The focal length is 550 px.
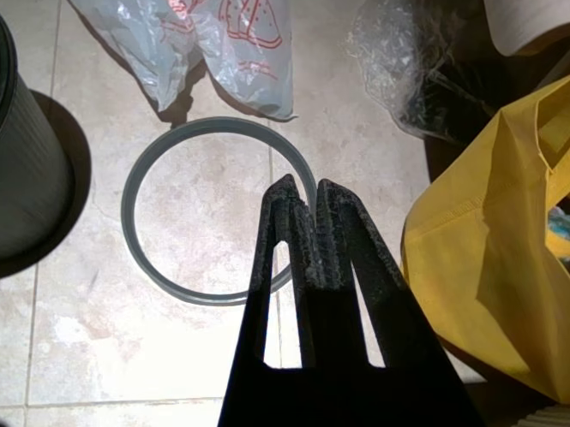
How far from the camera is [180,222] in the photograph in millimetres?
700

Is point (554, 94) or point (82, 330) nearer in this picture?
point (554, 94)

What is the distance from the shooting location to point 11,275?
669 mm

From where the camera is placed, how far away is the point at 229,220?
704 millimetres

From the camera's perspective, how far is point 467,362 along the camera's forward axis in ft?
2.158

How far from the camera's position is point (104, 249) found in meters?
0.685

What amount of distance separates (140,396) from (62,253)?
20.1 cm

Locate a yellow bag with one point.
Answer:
(490,250)

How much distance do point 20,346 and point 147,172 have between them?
0.859ft

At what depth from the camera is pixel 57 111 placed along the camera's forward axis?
73.4 centimetres

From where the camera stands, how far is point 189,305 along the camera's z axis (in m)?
0.674

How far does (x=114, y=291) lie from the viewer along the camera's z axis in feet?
2.207

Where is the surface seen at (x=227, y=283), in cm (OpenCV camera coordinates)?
(-7.1, 8.6, 68.1)

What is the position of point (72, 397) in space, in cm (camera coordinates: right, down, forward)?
(-24.8, 21.5, 63.6)

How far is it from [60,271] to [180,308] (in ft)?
0.511

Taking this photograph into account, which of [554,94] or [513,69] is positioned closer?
[554,94]

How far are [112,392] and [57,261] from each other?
6.86 inches

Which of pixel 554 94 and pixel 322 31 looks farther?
pixel 322 31
